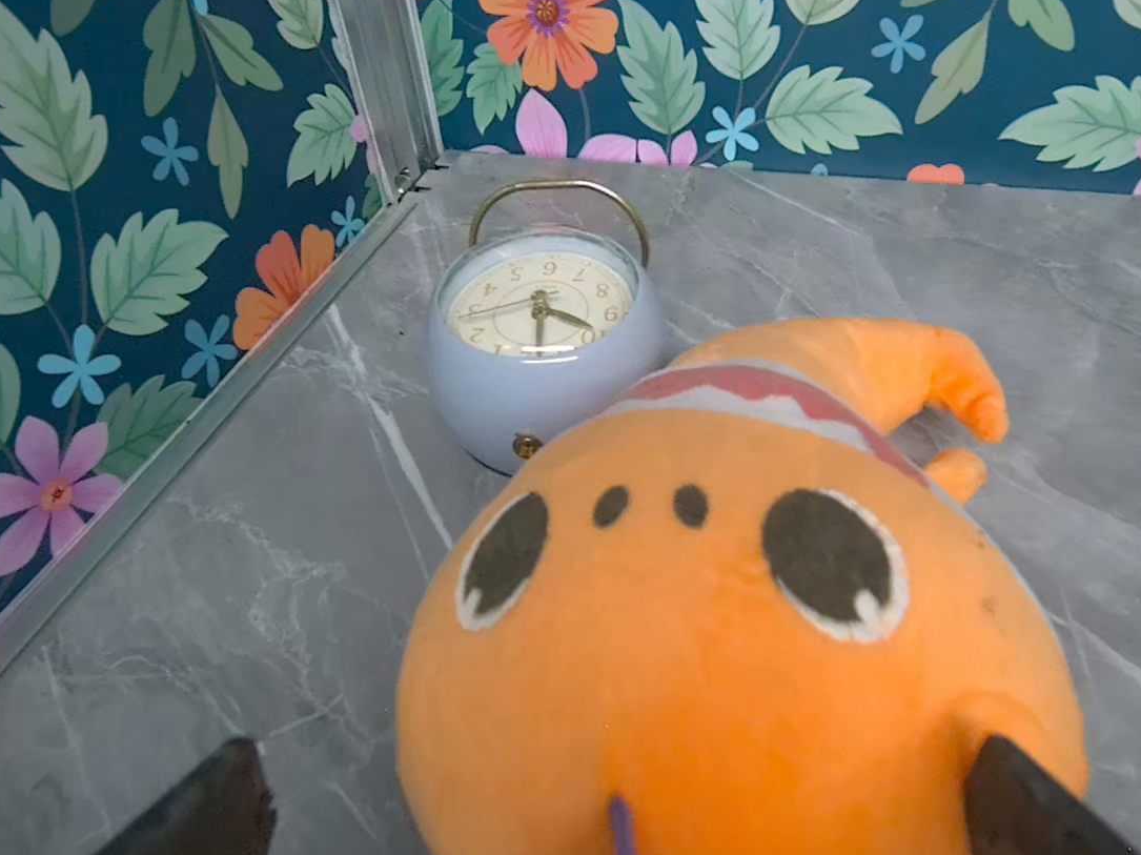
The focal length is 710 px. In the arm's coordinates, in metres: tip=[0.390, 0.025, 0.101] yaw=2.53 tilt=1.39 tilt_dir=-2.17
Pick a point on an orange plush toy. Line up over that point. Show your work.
Orange plush toy: at (735, 668)
Going straight down, the gripper lands at: (630, 771)
Offset right in the image ≈ 0.015 m
Offset up in the image ≈ 0.008 m
Image right, in the arm's axes = (cos(yaw), sin(yaw)) = (cos(2.53), sin(2.53)) = (-0.819, 0.574)
Image up, in the arm's axes = (-sin(yaw), cos(yaw)) = (-0.574, -0.819)
Move = offset right * image right + offset up * image up = 0.015 * (-0.819, 0.574) + 0.008 * (-0.574, -0.819) = (-0.017, 0.002) m
Goal = tip + move = (0.390, 0.025) + (-0.017, 0.002) = (0.373, 0.027) m
Length of the move = sqrt((-0.017)^2 + 0.002^2) = 0.017 m
Lined up already (within 0.02 m)? 0.017 < 0.02, so yes
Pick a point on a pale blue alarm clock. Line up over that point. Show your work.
Pale blue alarm clock: at (545, 348)
Going straight down, the gripper lands at: (630, 771)
Offset right in the image ≈ -0.030 m
Offset up in the image ≈ 0.151 m
Image right, in the arm's axes = (cos(yaw), sin(yaw)) = (cos(2.53), sin(2.53)) = (-0.819, 0.574)
Image up, in the arm's axes = (-sin(yaw), cos(yaw)) = (-0.574, -0.819)
Move = offset right * image right + offset up * image up = -0.030 * (-0.819, 0.574) + 0.151 * (-0.574, -0.819) = (-0.062, -0.141) m
Goal = tip + move = (0.390, 0.025) + (-0.062, -0.141) = (0.328, -0.116) m
Length of the move = sqrt((-0.062)^2 + (-0.141)^2) = 0.154 m
Lined up already (within 0.02 m)? 0.154 >= 0.02, so no
